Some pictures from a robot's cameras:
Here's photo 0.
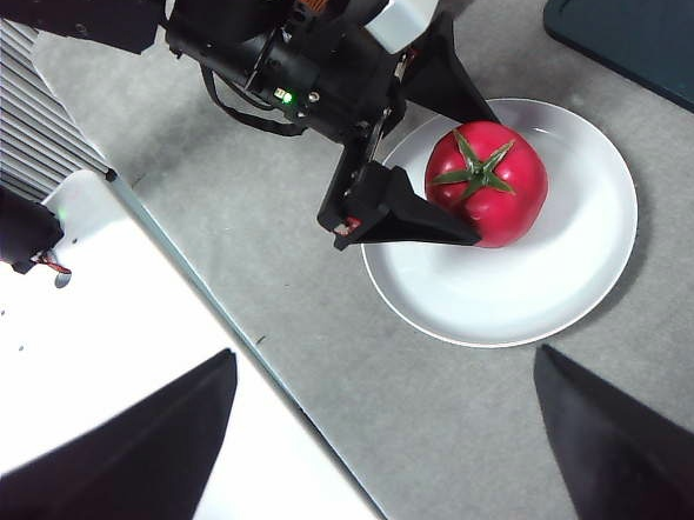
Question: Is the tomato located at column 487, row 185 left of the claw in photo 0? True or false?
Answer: False.

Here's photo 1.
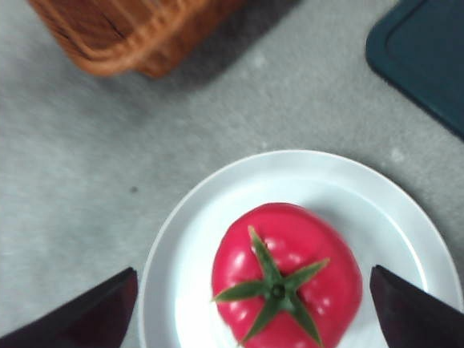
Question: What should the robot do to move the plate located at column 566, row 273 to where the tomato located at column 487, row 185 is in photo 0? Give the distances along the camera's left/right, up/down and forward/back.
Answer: 5.5 centimeters left, then 5.5 centimeters up, then 2.4 centimeters back.

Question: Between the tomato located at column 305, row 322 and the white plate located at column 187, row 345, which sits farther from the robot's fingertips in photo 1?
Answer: The white plate.

